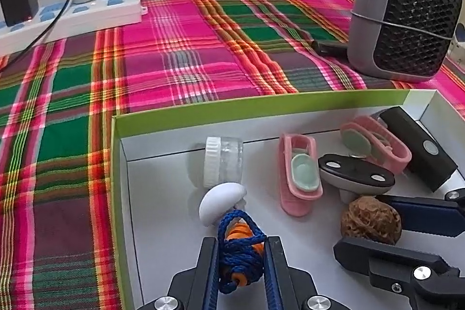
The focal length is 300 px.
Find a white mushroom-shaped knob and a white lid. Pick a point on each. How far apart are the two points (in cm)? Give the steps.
White mushroom-shaped knob: at (220, 202), depth: about 13.0 cm
White lid: at (223, 160), depth: about 14.2 cm
Difference in the image plane: about 1.9 cm
Depth difference = 14.2 - 13.0 = 1.2 cm
Straight-line distance = sqrt(difference in the image plane^2 + depth difference^2) = sqrt(1.9^2 + 1.2^2) = 2.2 cm
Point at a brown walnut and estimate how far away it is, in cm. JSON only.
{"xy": [370, 225], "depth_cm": 13.2}
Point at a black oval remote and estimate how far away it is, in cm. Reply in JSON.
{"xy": [356, 173], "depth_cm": 15.1}
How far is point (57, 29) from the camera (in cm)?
25.9
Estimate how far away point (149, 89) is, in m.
0.211
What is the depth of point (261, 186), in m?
0.165
